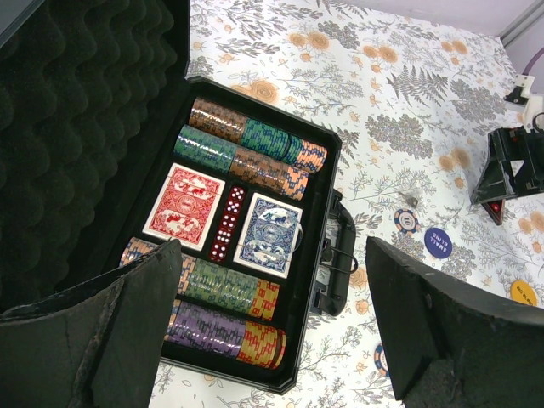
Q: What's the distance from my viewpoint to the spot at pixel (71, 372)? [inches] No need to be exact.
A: 3
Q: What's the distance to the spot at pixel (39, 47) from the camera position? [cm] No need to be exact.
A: 17
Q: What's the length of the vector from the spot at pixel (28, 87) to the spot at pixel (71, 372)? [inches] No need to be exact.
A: 7
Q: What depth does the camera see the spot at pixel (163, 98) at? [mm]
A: 377
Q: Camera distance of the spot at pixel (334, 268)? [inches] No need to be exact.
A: 16
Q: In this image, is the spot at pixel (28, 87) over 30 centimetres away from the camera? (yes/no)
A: No.
